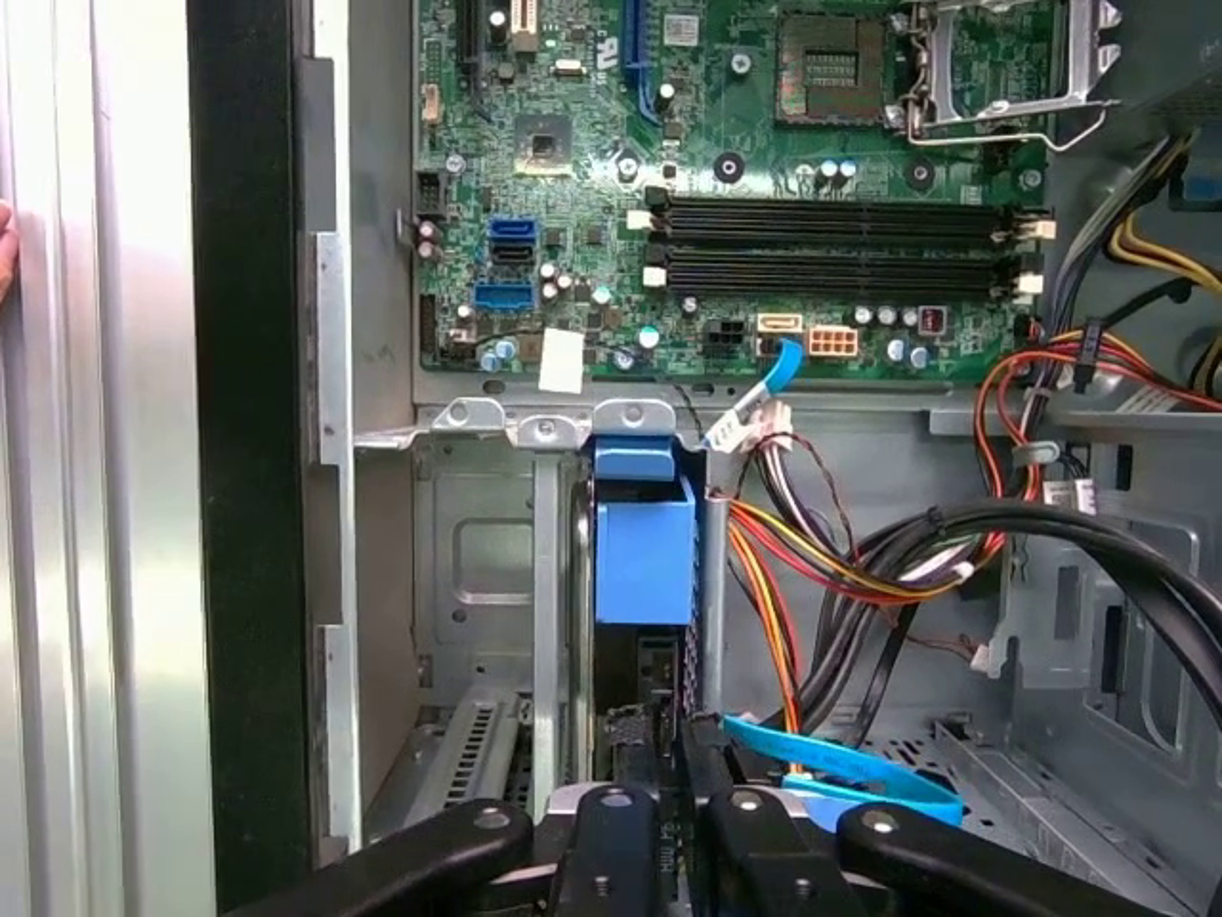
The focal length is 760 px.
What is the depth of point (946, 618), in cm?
32.8
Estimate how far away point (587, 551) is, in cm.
16.8
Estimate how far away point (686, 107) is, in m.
0.294
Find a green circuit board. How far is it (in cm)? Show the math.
Location: (485, 106)
Edge pixels: (419, 191), (1041, 191)
Apparent size = 1041 − 419 = 622 px
Physical size ≈ 24.5 cm
Depth = focal length × physical size ÷ apparent size = 760 × 24.5 ÷ 622 = 29.9 cm
